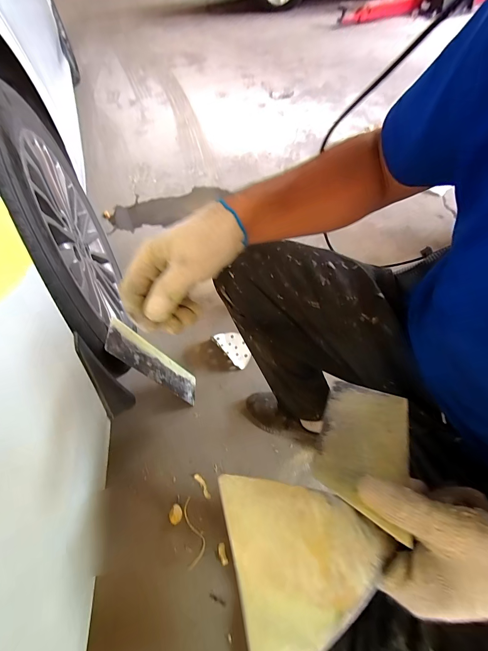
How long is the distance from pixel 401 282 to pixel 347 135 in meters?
1.59

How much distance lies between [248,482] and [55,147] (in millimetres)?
914

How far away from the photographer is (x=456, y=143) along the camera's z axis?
0.862ft

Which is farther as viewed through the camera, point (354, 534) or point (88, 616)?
point (88, 616)

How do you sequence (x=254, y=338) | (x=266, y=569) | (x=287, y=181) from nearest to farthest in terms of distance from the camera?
(x=266, y=569) → (x=287, y=181) → (x=254, y=338)

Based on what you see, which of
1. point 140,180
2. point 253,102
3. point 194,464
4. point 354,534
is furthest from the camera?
point 253,102

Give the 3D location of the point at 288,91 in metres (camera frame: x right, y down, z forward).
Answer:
(0.270, -1.420, 2.010)

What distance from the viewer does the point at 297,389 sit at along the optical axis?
0.60m

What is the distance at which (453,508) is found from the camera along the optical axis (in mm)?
192

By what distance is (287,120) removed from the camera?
6.005 feet

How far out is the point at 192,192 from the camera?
4.673ft

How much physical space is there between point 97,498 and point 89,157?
5.566 feet

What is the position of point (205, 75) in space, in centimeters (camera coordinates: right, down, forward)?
(-28.1, -177.0, 234.6)

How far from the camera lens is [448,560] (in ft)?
0.59

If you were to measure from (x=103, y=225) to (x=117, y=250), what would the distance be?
0.607ft

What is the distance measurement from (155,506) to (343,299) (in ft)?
2.00

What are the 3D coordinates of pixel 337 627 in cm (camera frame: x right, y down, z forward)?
(5.5, 17.7, 16.2)

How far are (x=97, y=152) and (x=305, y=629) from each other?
200.0 centimetres

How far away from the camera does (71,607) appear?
33.6 cm

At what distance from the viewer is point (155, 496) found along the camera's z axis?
2.202 feet

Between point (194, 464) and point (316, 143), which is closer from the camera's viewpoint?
point (194, 464)

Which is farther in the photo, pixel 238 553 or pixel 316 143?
pixel 316 143

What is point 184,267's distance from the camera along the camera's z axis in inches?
10.97
